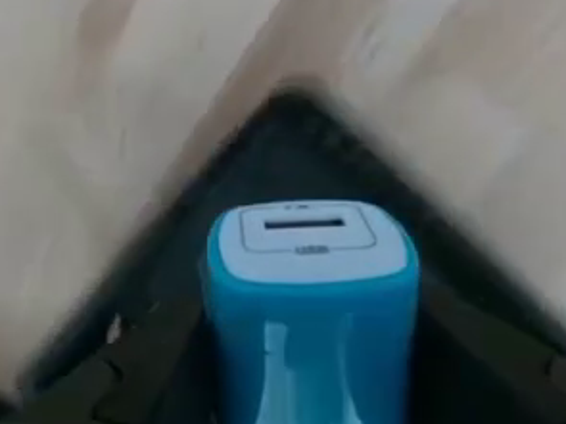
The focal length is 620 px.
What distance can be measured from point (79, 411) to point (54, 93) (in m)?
0.15

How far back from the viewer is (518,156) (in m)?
0.21

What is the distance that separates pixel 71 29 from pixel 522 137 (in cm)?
14.8

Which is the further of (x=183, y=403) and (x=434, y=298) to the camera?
(x=434, y=298)

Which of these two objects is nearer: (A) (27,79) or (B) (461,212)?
(A) (27,79)

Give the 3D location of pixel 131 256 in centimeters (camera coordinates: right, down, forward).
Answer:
(-5.1, 1.5, 20.7)

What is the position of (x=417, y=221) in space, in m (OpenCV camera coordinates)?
(0.043, 0.003, 0.204)

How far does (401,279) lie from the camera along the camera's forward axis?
82mm

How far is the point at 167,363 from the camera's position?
0.07m

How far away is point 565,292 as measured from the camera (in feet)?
0.76

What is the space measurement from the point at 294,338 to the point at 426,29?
141 millimetres

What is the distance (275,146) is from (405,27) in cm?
5.4

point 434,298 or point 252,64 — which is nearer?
point 434,298

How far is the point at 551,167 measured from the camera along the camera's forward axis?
21.4 cm

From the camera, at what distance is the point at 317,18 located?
0.19 metres

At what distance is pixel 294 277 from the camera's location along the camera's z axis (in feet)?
0.26

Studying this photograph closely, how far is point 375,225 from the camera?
95mm
